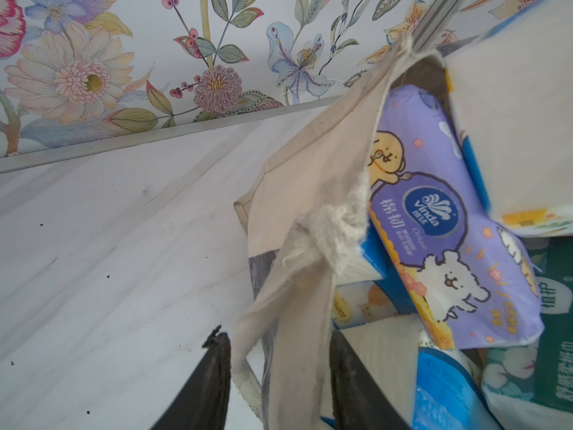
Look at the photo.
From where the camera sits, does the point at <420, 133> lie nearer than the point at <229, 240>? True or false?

true

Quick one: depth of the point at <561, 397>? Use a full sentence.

The point at <561, 397> is at a depth of 4.8 in.

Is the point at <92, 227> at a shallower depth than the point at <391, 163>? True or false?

false

